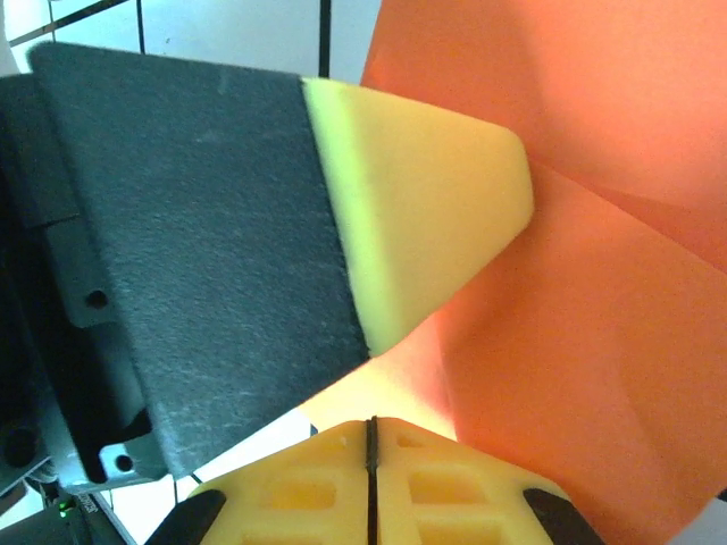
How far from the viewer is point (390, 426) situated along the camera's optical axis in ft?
0.275

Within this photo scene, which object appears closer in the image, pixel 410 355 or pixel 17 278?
pixel 17 278

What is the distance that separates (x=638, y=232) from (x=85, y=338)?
8.7cm

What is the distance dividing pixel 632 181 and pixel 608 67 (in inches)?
0.72

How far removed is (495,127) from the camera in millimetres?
69

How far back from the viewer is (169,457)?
0.061 metres

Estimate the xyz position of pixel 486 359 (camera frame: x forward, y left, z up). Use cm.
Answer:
(9.2, -2.5, -1.7)

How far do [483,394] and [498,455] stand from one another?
13 mm

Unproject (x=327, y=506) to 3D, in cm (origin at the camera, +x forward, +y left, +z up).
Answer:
(6.0, 0.5, -3.1)

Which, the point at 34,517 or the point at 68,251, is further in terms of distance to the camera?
the point at 34,517

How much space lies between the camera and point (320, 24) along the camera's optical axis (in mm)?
108

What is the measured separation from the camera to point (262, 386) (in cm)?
5.8

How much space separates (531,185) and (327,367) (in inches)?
1.79

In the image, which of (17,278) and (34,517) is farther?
(34,517)

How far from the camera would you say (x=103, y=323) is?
0.219ft

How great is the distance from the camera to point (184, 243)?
0.181 feet

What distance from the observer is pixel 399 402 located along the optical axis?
0.112 metres

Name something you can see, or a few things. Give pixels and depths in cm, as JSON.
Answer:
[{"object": "orange sheet", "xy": [568, 341], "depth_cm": 8.0}]
